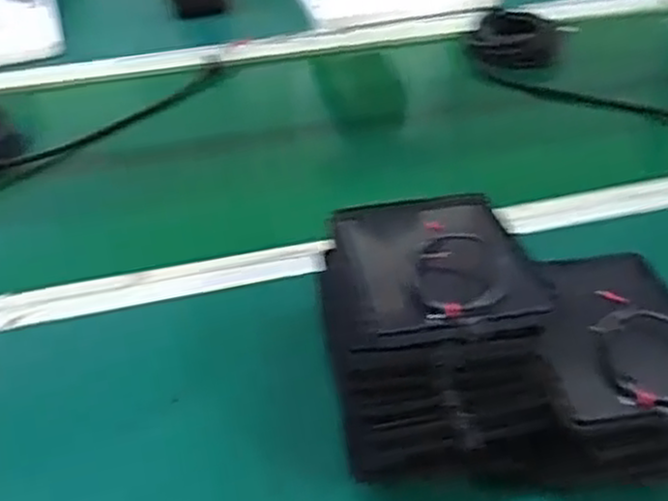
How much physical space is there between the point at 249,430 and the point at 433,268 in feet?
0.646

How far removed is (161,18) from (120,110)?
1.369ft

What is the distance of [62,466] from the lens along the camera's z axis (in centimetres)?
54.6

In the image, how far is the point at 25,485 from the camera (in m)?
0.537

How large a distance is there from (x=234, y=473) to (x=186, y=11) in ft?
2.657

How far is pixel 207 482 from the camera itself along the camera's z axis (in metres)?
0.561

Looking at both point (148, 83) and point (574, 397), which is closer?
point (574, 397)

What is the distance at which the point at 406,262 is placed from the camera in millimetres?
488

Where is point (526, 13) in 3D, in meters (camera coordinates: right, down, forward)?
(0.276, -0.341, 1.055)

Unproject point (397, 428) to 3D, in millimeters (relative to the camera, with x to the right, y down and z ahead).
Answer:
(39, 107, 464)

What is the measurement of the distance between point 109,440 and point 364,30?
71.7 cm

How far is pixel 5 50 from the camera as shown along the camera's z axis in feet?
3.688

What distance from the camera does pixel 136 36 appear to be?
134.1 centimetres

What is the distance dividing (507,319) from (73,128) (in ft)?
2.296

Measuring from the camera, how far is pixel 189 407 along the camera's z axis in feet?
1.896

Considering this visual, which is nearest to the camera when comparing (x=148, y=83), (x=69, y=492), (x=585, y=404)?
(x=585, y=404)

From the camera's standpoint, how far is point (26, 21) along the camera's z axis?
46.29 inches

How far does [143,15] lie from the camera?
4.377 feet

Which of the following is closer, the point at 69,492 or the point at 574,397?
the point at 574,397

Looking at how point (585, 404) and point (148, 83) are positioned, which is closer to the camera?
point (585, 404)

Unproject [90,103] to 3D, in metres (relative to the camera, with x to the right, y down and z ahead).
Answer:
(-0.306, -0.186, 0.964)

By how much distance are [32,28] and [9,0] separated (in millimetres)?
113

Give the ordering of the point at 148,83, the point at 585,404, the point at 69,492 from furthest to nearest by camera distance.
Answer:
the point at 148,83, the point at 69,492, the point at 585,404
